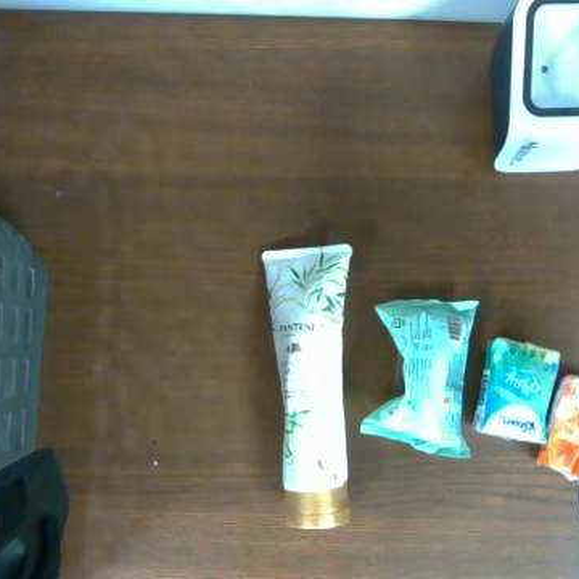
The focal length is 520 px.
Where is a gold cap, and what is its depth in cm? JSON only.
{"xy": [317, 509], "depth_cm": 37.8}
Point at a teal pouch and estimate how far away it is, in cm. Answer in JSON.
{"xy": [417, 418], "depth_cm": 38.4}
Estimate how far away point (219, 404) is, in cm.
42.9
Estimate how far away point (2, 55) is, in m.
0.463
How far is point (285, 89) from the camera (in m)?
0.464
